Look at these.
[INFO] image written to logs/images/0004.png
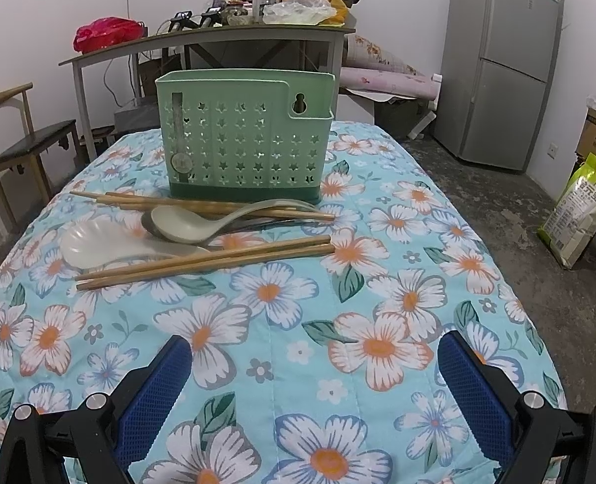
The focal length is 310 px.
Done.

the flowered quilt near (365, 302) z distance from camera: 0.227 metres
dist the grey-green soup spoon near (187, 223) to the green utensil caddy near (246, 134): 0.103 metres
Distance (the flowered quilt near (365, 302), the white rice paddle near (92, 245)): 0.266 metres
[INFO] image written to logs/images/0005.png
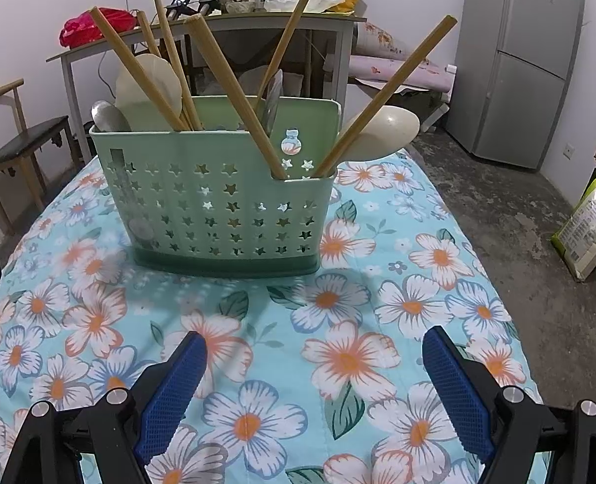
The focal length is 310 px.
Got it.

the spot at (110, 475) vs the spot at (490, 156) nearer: the spot at (110, 475)
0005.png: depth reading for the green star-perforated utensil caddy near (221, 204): 0.213 metres
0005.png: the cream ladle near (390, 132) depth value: 0.176 metres
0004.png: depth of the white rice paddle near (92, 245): 0.259 metres
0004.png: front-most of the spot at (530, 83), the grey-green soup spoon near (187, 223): the grey-green soup spoon near (187, 223)
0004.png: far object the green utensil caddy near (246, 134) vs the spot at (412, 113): the spot at (412, 113)
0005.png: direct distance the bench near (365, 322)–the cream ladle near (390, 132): 0.143 metres
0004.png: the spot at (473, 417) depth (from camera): 0.070 metres
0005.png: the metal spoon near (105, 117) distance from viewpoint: 0.187 metres
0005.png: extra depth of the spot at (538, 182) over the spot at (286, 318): 1.361 metres
